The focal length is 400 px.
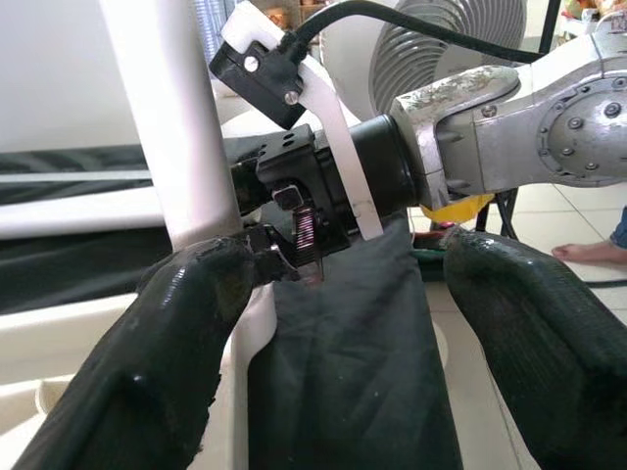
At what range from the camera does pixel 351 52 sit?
0.49m

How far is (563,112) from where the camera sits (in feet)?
0.49

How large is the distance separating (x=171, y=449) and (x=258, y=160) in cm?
13.0

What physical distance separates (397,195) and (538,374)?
0.12 m

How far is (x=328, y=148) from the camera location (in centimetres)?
16.2

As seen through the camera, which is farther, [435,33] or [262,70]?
[435,33]

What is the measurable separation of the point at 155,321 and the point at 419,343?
19.1cm

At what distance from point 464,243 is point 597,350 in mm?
39

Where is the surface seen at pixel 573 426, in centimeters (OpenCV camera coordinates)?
(3.9, 3.0, 6.1)

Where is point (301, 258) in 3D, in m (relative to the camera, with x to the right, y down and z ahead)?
(-0.007, 0.010, 0.161)

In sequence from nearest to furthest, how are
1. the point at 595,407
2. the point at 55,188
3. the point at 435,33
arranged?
1. the point at 595,407
2. the point at 435,33
3. the point at 55,188

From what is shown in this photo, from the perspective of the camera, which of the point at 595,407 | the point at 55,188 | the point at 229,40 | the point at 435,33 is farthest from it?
the point at 55,188

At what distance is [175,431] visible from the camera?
0.06 m

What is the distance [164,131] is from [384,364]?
6.37 inches

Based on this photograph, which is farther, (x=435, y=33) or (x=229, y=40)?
(x=435, y=33)

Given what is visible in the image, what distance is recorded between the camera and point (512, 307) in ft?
0.24

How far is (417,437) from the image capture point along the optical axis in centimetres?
18.5

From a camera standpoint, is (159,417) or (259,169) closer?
(159,417)

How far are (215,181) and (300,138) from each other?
0.04 metres

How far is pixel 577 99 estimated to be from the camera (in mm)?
147

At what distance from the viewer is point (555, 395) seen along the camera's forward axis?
0.06 metres

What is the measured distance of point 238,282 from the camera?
0.09 m

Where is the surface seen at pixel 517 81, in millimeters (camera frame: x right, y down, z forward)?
(80, -60, 159)
